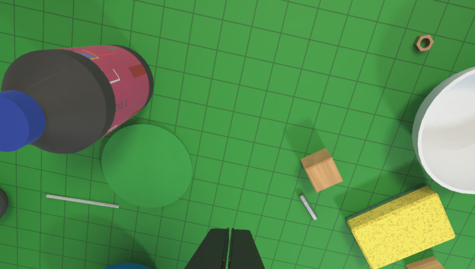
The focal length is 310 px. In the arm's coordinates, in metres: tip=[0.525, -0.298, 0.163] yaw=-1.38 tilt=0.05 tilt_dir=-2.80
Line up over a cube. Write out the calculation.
Cube: at (321, 170)
Going straight down, the gripper lands at: (242, 107)
Error right in the image ≈ 0.076 m
Error up in the image ≈ -0.051 m
Image right, in the arm's axes = (cos(yaw), sin(yaw)) = (cos(-1.38), sin(-1.38)) = (0.190, -0.982)
Image up, in the arm's axes = (-sin(yaw), cos(yaw)) = (0.982, 0.190)
Move = error right × image right + error up × image up = 0.076 × (0.190, -0.982) + (-0.051) × (0.982, 0.190) = (-0.036, -0.084) m
New position = tip + move = (0.525, -0.298) + (-0.036, -0.084) = (0.489, -0.382) m
Distance to move = √((-0.036)² + (-0.084)²) = 0.091 m
Already lined up (within 0.02 m)? 0.091 ≥ 0.02, so no
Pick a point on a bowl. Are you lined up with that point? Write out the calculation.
Bowl: at (448, 133)
Going straight down, the gripper lands at: (242, 107)
Error right in the image ≈ 0.200 m
Error up in the image ≈ -0.019 m
Image right, in the arm's axes = (cos(yaw), sin(yaw)) = (cos(-1.38), sin(-1.38)) = (0.190, -0.982)
Image up, in the arm's axes = (-sin(yaw), cos(yaw)) = (0.982, 0.190)
Move = error right × image right + error up × image up = 0.200 × (0.190, -0.982) + (-0.019) × (0.982, 0.190) = (0.019, -0.200) m
New position = tip + move = (0.525, -0.298) + (0.019, -0.200) = (0.544, -0.498) m
Distance to move = √(0.019² + (-0.200)²) = 0.201 m
Lined up (within 0.02 m)? 0.201 ≥ 0.02, so no
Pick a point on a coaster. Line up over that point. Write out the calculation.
Coaster: at (147, 165)
Going straight down, the gripper lands at: (242, 107)
Error right in the image ≈ -0.097 m
Error up in the image ≈ -0.062 m
Image right, in the arm's axes = (cos(yaw), sin(yaw)) = (cos(-1.38), sin(-1.38)) = (0.190, -0.982)
Image up, in the arm's axes = (-sin(yaw), cos(yaw)) = (0.982, 0.190)
Move = error right × image right + error up × image up = -0.097 × (0.190, -0.982) + (-0.062) × (0.982, 0.190) = (-0.079, 0.083) m
New position = tip + move = (0.525, -0.298) + (-0.079, 0.083) = (0.446, -0.215) m
Distance to move = √((-0.079)² + 0.083²) = 0.115 m
Already lined up (within 0.02 m)? 0.115 ≥ 0.02, so no
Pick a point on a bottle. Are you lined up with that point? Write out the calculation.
Bottle: at (71, 96)
Going straight down, the gripper lands at: (242, 107)
Error right in the image ≈ -0.098 m
Error up in the image ≈ 0.032 m
Image right, in the arm's axes = (cos(yaw), sin(yaw)) = (cos(-1.38), sin(-1.38)) = (0.190, -0.982)
Image up, in the arm's axes = (-sin(yaw), cos(yaw)) = (0.982, 0.190)
Move = error right × image right + error up × image up = -0.098 × (0.190, -0.982) + 0.032 × (0.982, 0.190) = (0.013, 0.102) m
New position = tip + move = (0.525, -0.298) + (0.013, 0.102) = (0.538, -0.196) m
Distance to move = √(0.013² + 0.102²) = 0.103 m
Lined up (within 0.02 m)? 0.103 ≥ 0.02, so no
